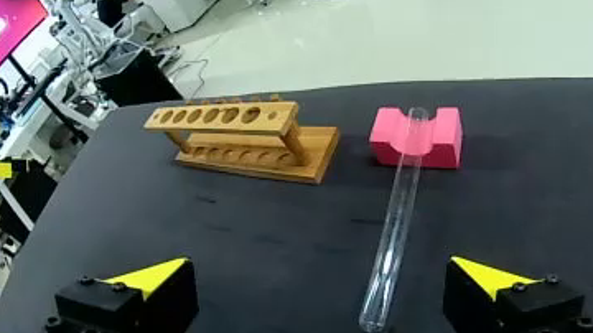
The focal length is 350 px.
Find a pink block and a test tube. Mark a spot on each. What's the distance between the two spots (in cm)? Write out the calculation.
Pink block: pixel (437, 144), depth ≈ 29.1 cm
Test tube: pixel (404, 190), depth ≈ 31.3 cm
Offset in the image plane ≈ 4.9 cm
Depth offset = 31.3 - 29.1 = 2.2 cm
Total distance = √(offset in the image plane² + depth offset²) = √(4.9² + 2.2²) = 5.4 cm
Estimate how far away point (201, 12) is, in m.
3.687
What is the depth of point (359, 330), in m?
0.241
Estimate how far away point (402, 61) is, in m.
1.775
